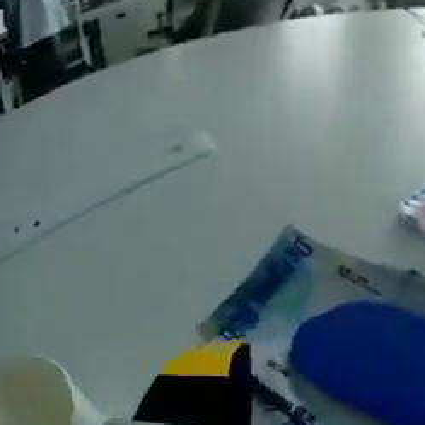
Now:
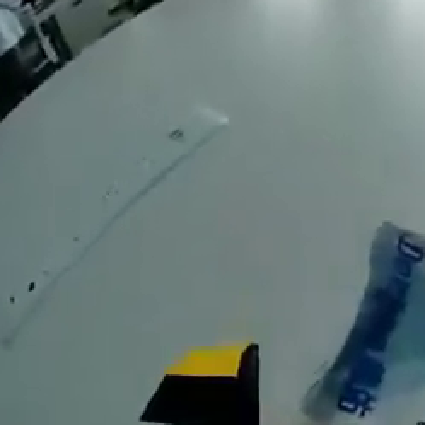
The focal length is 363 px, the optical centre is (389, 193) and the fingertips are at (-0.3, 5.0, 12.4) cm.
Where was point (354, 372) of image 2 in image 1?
[237, 314]
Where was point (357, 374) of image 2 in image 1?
[239, 316]
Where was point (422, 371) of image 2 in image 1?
[282, 326]
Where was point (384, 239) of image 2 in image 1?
[285, 235]
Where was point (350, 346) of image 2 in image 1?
[239, 295]
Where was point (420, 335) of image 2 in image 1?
[289, 303]
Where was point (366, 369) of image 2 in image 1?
[246, 314]
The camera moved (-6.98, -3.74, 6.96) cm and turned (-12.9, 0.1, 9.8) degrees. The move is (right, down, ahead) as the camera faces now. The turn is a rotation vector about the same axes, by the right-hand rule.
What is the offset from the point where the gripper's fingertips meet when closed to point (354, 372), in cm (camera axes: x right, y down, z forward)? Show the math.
Same point in image 1: (237, 314)
Lens distortion: large, but it mostly cancels out here
With the camera's turn undone = (237, 314) rotated by (12.9, -0.1, -9.8) degrees = (259, 251)
Parallax in y = 251 - 372 = -121 px
Pixels from centre = 251 - 193 = 58 px
Depth = (focal length * move down - pixels from centre * move ahead) / parallax = (363 * (-3.74) - 58 * 6.96) / (-121) = (-1357.62 - 403.68) / (-121) = -1761.3 / (-121) = 14.6 cm
Right of the camera ~ -1.6 cm
Down from the camera ~ 8.0 cm
Offset = (right, down, depth) - fingertips = (-1.6, 8.0, 14.6) - (-0.3, 5.0, 12.4) = (-1.3, 3.0, 2.2) cm
Between the fingers? no
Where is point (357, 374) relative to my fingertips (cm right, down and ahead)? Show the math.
Same point in image 1: (239, 316)
Lens distortion: large, but it mostly cancels out here
With the camera's turn undone = (239, 316) rotated by (12.9, -0.1, -9.8) degrees = (262, 252)
Parallax in y = 252 - 374 = -122 px
Pixels from centre = 252 - 193 = 59 px
Depth = (focal length * move down - pixels from centre * move ahead) / parallax = (363 * (-3.74) - 59 * 6.96) / (-122) = (-1357.62 - 410.64) / (-122) = -1768.26 / (-122) = 14.5 cm
Right of the camera ~ -1.4 cm
Down from the camera ~ 8.0 cm
Offset = (right, down, depth) - fingertips = (-1.4, 8.0, 14.5) - (-0.3, 5.0, 12.4) = (-1.1, 3.0, 2.1) cm
Between the fingers? no
